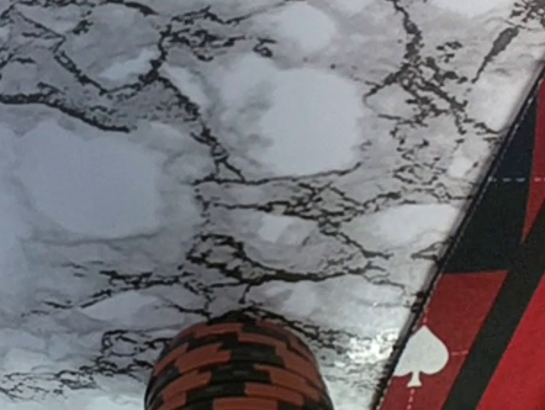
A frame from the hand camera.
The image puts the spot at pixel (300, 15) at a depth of 9 cm.
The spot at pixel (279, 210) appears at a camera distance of 10 cm.
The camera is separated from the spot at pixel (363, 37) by 9 cm.
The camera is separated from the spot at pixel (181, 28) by 9 cm.
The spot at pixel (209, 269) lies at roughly 10 cm from the camera.
